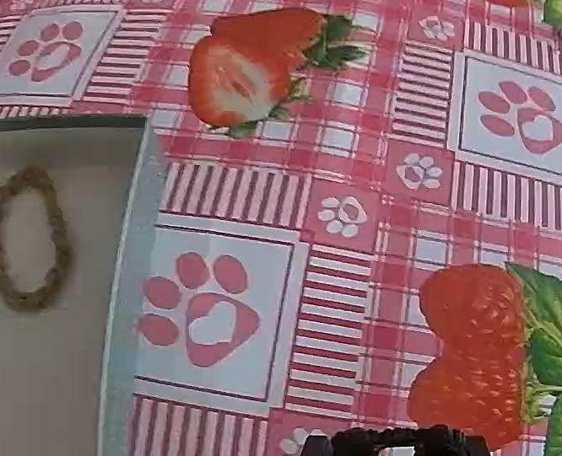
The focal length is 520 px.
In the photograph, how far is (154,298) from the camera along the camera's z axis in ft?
0.662

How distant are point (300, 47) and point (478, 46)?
0.093m

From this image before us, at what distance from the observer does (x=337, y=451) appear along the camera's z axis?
11.1 cm

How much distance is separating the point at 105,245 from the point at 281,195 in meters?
0.076

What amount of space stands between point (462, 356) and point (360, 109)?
0.119 meters

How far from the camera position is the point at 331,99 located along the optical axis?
0.236 metres

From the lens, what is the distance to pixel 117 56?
0.836ft

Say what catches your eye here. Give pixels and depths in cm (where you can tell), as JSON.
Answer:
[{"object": "white tray", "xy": [121, 332], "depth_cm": 17.3}, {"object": "braided brown band", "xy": [29, 239]}, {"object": "strawberry-print tablecloth", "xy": [526, 214], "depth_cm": 21.2}]

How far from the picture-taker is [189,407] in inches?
7.22

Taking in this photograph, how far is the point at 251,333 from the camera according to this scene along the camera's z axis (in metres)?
0.194

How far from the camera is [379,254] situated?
0.206m

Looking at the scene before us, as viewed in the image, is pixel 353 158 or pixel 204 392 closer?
pixel 204 392

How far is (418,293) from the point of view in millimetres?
198

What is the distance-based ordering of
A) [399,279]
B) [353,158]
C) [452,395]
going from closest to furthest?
[452,395] < [399,279] < [353,158]

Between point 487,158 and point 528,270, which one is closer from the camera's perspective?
point 528,270

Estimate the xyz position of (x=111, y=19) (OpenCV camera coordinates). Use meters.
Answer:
(-0.099, -0.118, 0.267)

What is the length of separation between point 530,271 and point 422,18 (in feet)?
0.492

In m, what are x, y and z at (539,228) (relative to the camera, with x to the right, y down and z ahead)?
(0.113, -0.003, 0.209)
